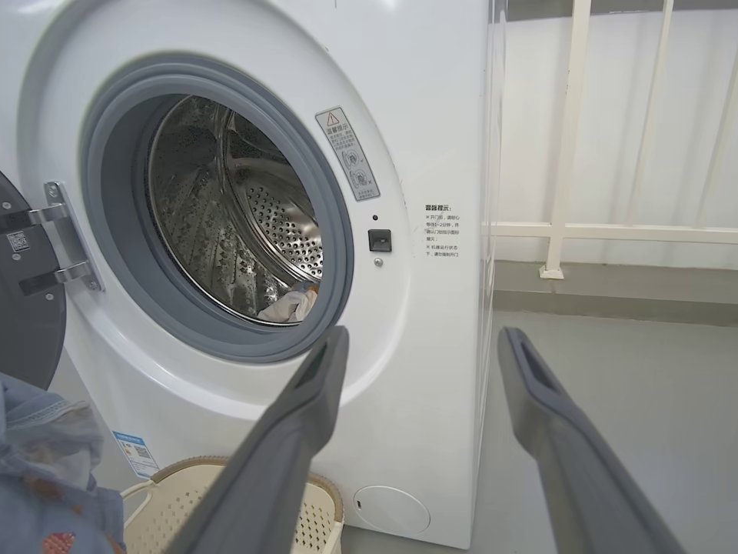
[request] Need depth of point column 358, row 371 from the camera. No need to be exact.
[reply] approx. 0.42 m
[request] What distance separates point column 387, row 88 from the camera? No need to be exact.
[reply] approx. 0.28 m
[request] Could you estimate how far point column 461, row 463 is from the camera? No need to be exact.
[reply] approx. 0.41 m
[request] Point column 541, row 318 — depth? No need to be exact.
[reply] approx. 0.99 m
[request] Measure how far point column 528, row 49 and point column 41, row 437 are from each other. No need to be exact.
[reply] approx. 1.08 m
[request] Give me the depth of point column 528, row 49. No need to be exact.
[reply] approx. 0.86 m
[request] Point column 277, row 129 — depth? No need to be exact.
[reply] approx. 0.34 m
